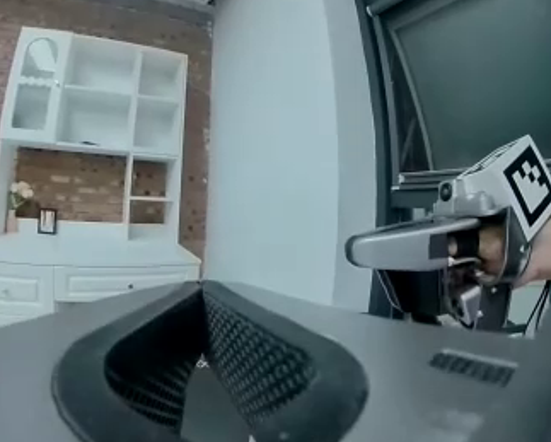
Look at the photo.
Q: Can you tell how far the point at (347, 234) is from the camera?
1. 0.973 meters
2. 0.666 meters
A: 1
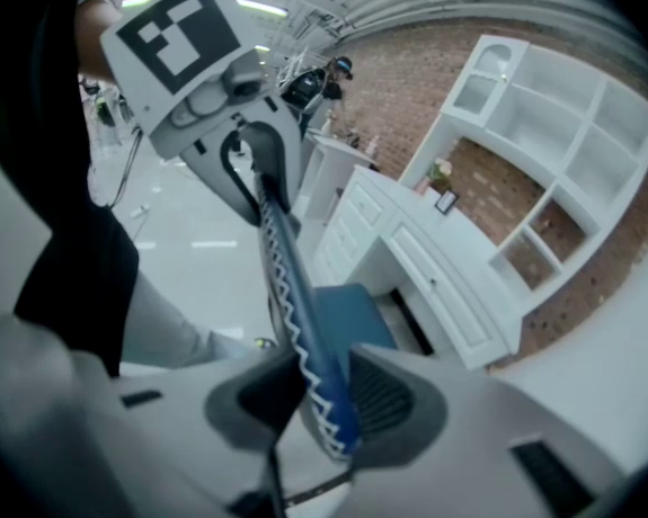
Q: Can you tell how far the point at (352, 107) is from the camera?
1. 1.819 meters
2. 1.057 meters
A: 1
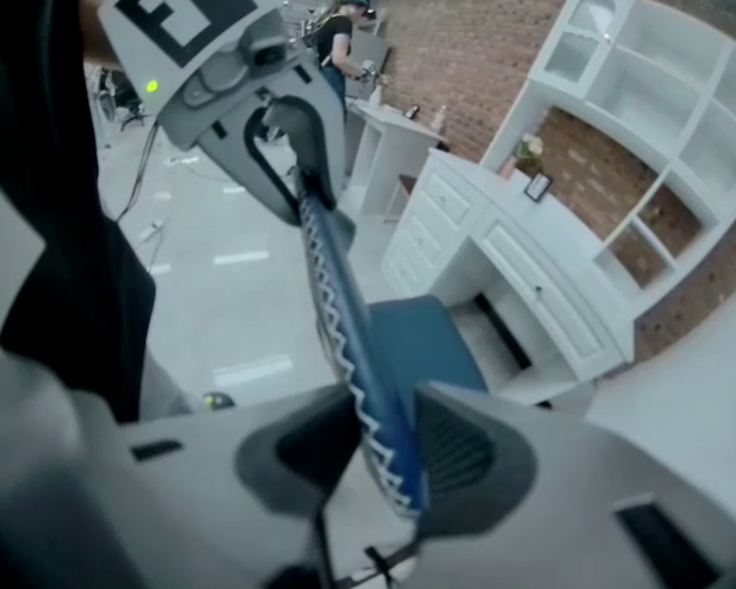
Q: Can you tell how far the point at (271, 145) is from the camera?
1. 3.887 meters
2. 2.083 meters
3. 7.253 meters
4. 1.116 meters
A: 2
